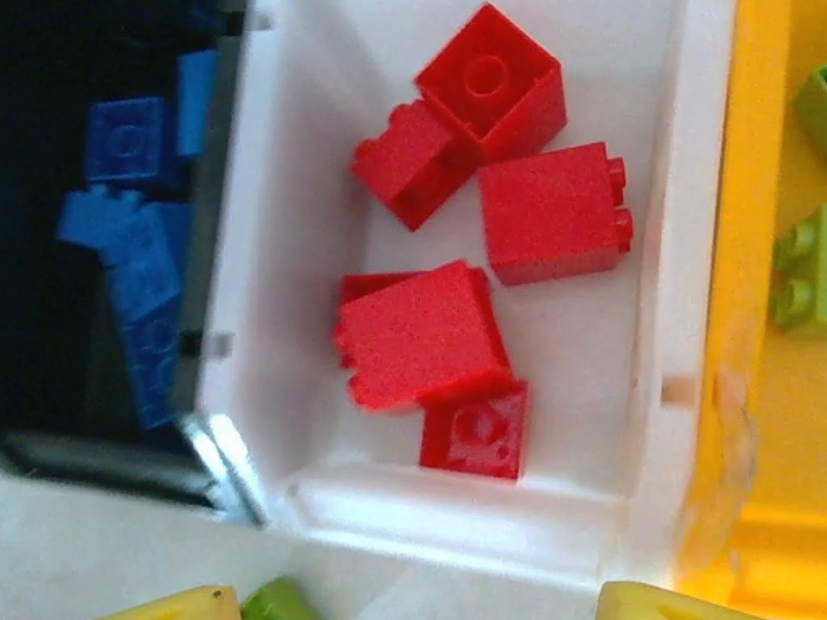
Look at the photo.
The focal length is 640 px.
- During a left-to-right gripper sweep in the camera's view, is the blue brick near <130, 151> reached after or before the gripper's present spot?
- before
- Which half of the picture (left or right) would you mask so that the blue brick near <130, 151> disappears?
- left
